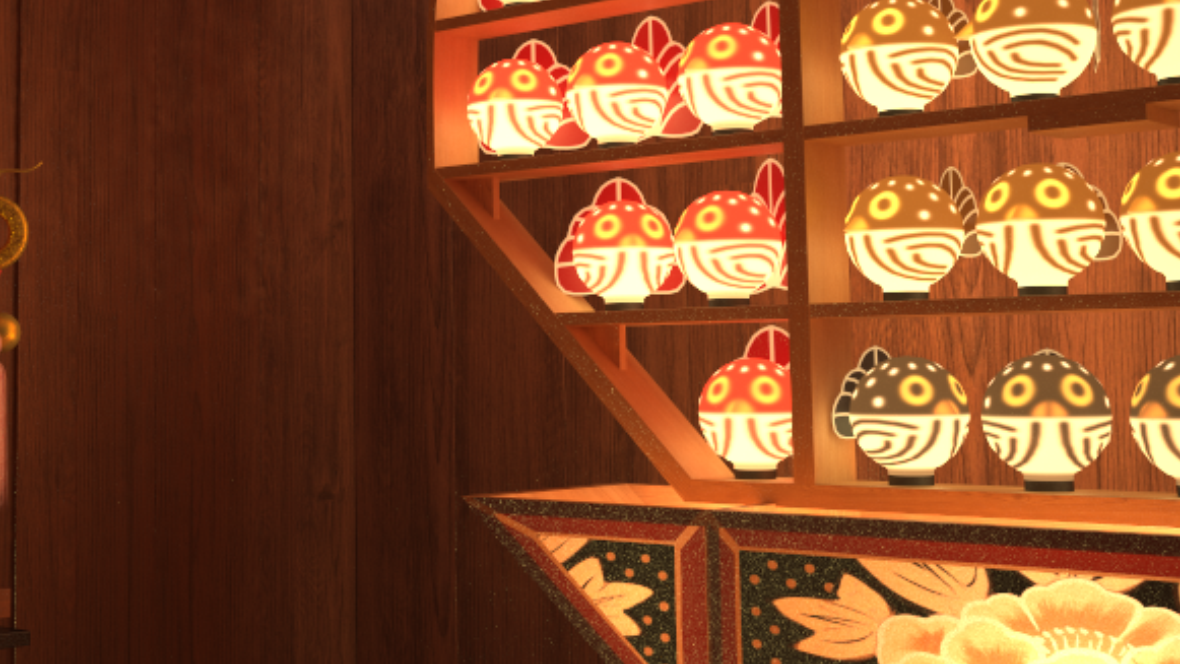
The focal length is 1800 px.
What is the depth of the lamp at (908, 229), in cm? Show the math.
Opposite edges: (843, 236), (972, 236)
Physical size ≈ 15.6 cm
Apparent size = 972 − 843 = 129 px
Depth = focal length × physical size ÷ apparent size = 1800 × 15.6 ÷ 129 = 217.7 cm
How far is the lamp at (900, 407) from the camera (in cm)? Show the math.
Opposite edges: (850, 370), (954, 456)
Physical size ≈ 16.2 cm
Apparent size = √((954 − 850)² + (456 − 370)²) = 135 px
Depth = focal length × physical size ÷ apparent size = 1800 × 16.2 ÷ 135 = 216.0 cm
